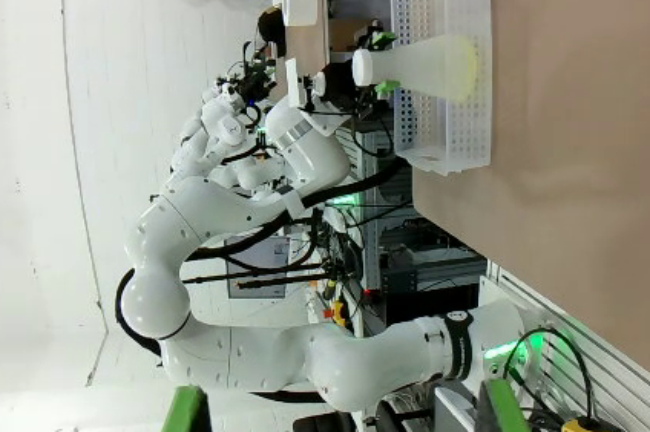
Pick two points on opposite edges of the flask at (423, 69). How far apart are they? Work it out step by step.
True size ≈ 17.6 cm
Edge pixels: (353, 69), (479, 69)
Size in pixels = 479 − 353 = 126 px
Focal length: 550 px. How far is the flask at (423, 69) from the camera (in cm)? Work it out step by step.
Distance = focal length × true size / size in pixels = 550 × 17.6 / 126 = 76.8 cm
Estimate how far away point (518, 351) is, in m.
0.934
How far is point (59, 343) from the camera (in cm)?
524.1
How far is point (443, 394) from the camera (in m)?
1.221
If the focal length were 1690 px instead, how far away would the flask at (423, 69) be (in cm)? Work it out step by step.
Distance = focal length × true size / size in pixels = 1690 × 17.6 / 126 = 236.1 cm
